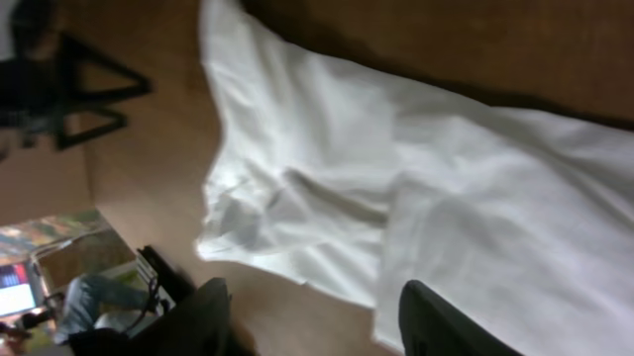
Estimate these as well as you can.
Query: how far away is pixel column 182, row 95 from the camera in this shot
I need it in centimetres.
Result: 38 centimetres.
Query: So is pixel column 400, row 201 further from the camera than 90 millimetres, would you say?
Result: Yes.
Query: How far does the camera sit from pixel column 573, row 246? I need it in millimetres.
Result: 152 millimetres.
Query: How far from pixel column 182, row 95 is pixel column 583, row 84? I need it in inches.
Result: 14 inches.
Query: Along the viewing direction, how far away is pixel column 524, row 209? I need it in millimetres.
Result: 160 millimetres.
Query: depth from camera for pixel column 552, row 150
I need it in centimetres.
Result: 15 centimetres.
